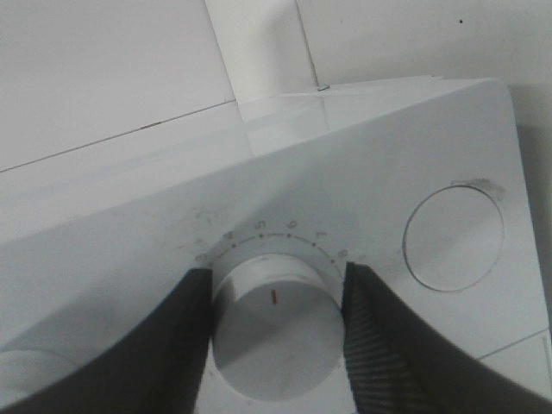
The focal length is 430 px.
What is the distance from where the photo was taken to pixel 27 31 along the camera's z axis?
2.621 feet

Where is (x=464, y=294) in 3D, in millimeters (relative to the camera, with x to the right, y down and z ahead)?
(62, 34, 143)

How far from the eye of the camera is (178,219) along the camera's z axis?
0.121 m

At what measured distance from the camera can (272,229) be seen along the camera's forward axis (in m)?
0.126

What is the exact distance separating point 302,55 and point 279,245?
307 millimetres

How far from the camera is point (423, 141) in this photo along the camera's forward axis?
0.130 meters

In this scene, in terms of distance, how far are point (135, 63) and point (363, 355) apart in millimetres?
852

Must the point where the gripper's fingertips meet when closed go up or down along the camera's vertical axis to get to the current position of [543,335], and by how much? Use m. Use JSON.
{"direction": "down", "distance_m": 0.020}

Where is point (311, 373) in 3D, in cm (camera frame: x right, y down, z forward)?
(0.9, 4.9, 11.5)

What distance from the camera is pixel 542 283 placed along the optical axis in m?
0.150

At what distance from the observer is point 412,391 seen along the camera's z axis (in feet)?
0.225

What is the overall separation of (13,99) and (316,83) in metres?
0.688

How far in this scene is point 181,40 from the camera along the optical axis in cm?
85.7

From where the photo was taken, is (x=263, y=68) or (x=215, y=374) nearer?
(x=215, y=374)

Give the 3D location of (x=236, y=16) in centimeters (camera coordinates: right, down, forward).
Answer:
(-5.7, -25.0, 62.3)

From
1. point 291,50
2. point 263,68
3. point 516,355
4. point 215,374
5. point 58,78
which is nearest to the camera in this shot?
point 215,374

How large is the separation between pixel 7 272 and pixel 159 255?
0.127 ft

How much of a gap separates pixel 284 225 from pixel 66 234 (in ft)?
0.195

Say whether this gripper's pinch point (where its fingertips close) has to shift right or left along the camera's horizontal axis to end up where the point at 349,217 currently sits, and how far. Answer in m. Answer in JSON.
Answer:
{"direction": "right", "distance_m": 0.022}

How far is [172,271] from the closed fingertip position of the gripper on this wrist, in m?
0.031

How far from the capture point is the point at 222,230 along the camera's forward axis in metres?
0.124

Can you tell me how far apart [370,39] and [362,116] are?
0.471 feet

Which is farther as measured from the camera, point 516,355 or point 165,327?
point 516,355

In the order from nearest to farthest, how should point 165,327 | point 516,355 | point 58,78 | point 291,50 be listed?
point 165,327, point 516,355, point 291,50, point 58,78

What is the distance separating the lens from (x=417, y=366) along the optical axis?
2.84 inches

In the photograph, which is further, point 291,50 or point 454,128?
point 291,50

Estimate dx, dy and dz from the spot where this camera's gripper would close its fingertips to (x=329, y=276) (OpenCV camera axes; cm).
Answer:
(1.6, -0.5, 1.2)
